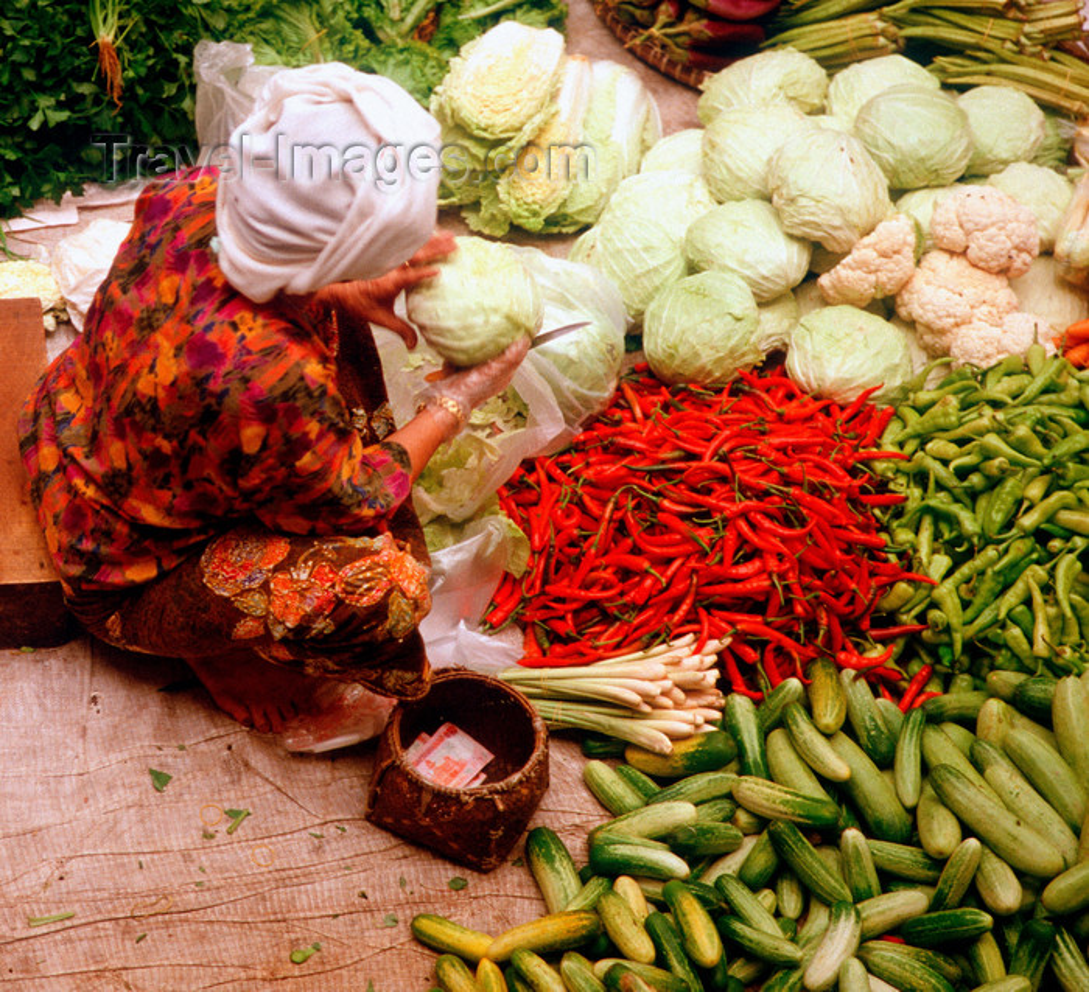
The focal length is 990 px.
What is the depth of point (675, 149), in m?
3.98
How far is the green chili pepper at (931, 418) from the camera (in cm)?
316.0
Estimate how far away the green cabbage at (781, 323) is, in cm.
359.6
